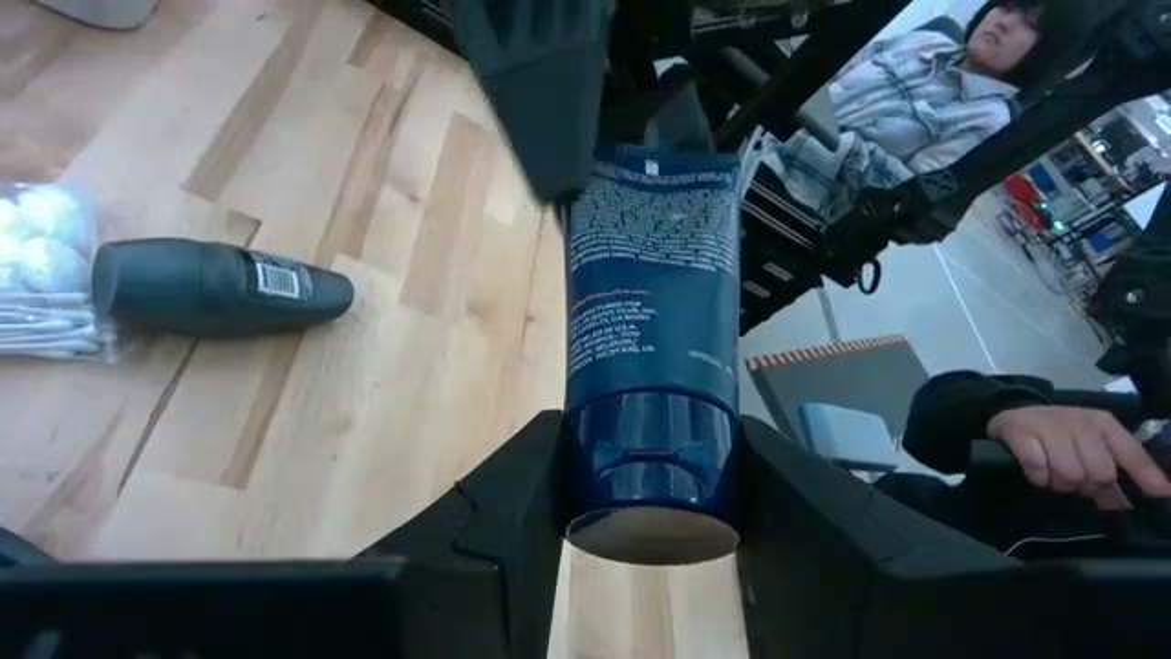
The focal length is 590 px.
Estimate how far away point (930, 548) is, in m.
0.061
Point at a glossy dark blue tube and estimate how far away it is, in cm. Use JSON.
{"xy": [652, 222], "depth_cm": 10.9}
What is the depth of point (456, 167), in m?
0.466
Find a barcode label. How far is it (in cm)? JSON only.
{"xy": [279, 282], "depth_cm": 29.6}
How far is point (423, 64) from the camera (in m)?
0.509
